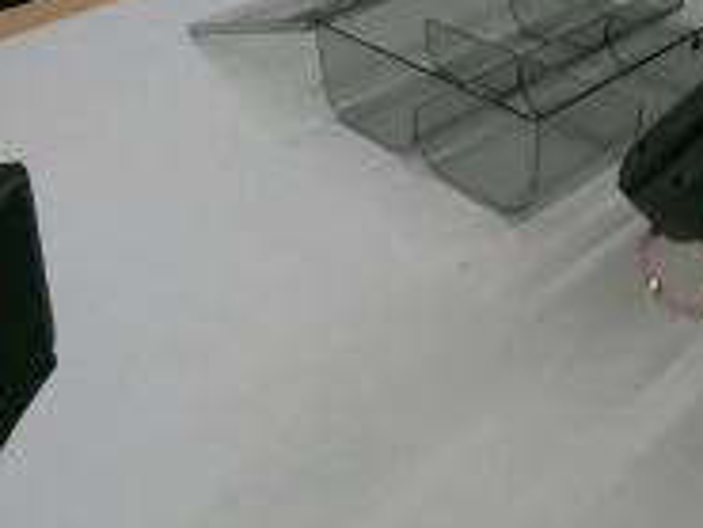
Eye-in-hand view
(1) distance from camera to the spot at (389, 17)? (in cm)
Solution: Approximately 36.8 centimetres
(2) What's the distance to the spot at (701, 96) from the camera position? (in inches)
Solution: Approximately 8.2 inches
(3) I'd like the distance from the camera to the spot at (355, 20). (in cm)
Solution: Approximately 35.6 centimetres
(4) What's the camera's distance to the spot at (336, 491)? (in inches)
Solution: Approximately 8.6 inches
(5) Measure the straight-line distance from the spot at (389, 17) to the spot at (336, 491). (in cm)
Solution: Approximately 22.8 centimetres
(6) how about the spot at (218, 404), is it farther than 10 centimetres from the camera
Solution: Yes
